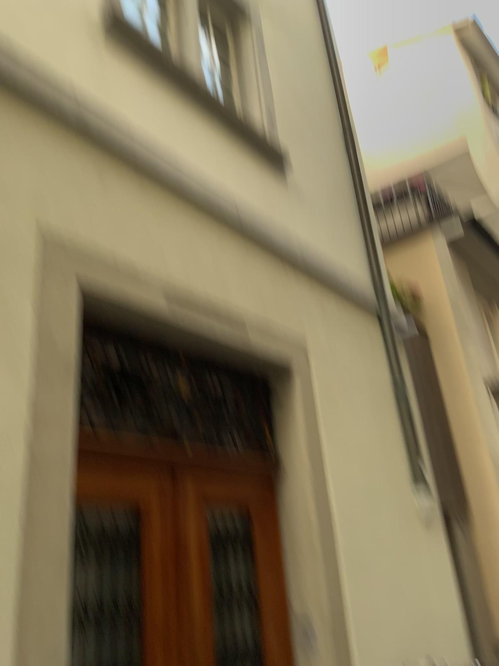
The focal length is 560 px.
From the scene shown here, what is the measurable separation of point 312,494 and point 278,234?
1.77 metres

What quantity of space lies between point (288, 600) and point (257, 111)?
3596 mm

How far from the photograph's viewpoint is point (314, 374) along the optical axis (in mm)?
3717

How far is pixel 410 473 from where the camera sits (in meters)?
4.45

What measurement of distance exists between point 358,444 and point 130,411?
1.91 metres

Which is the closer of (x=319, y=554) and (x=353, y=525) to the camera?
(x=319, y=554)

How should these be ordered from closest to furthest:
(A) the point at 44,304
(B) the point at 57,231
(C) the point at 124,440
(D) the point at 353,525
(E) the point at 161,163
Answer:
(A) the point at 44,304
(B) the point at 57,231
(C) the point at 124,440
(E) the point at 161,163
(D) the point at 353,525

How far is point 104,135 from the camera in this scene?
109 inches

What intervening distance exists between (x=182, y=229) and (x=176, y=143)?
0.58m

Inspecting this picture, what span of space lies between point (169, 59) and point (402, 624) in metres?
4.04

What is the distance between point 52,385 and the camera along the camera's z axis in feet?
6.95

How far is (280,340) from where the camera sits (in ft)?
11.6

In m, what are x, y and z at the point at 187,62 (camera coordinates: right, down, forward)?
(-0.46, -1.95, 4.05)

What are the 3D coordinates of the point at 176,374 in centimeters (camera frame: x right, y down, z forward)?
(-41, 24, 306)

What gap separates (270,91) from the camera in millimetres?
4895

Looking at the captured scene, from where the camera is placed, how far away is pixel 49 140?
8.20 ft

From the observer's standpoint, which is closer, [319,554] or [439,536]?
[319,554]

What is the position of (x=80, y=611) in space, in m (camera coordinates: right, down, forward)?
(-0.70, 1.15, 2.30)

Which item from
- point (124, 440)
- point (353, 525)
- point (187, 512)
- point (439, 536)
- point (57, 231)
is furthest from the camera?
point (439, 536)

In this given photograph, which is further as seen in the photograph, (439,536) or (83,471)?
(439,536)

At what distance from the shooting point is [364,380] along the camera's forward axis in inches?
172

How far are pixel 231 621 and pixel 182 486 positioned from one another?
0.77 meters

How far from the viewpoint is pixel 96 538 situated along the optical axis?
2443 millimetres
